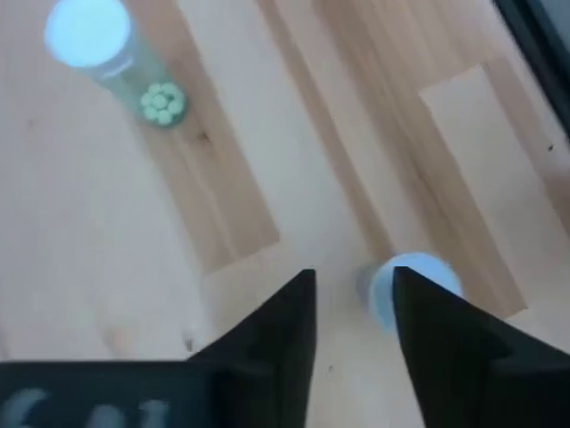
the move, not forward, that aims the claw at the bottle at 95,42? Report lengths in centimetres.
left 8.0; up 6.6

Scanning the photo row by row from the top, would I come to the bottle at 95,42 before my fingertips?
yes

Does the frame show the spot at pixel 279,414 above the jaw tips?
no

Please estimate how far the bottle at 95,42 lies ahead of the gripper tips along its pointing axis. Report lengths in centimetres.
3.5

